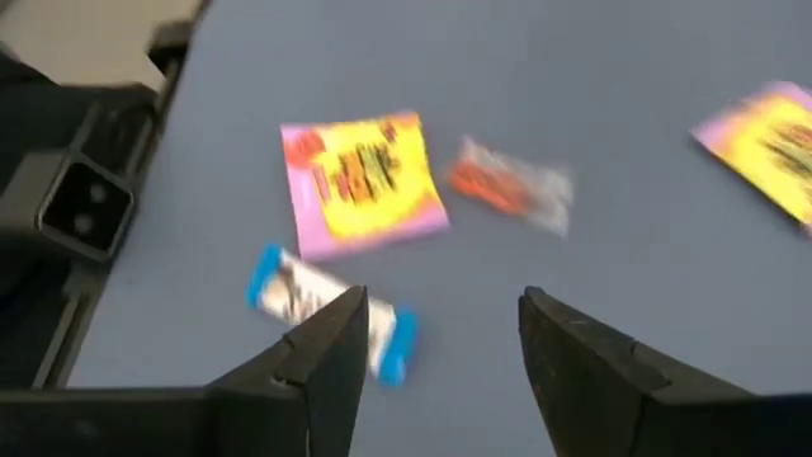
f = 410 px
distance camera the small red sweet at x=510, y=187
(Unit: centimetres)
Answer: around 23.0 cm
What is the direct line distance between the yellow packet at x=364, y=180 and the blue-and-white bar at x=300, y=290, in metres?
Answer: around 0.069 m
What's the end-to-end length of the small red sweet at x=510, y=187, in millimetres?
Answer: around 70 mm
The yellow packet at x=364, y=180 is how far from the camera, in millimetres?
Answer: around 227 mm
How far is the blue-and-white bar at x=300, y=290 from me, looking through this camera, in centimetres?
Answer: around 20.0 cm
